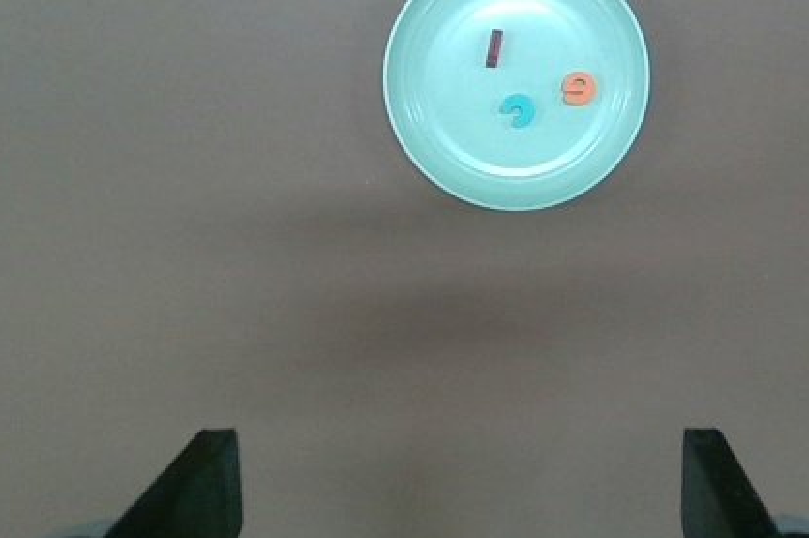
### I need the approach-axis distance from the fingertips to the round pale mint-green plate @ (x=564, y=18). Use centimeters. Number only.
41.8

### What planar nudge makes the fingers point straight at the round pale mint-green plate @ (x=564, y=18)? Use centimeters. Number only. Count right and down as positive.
[5.0, -13.4]

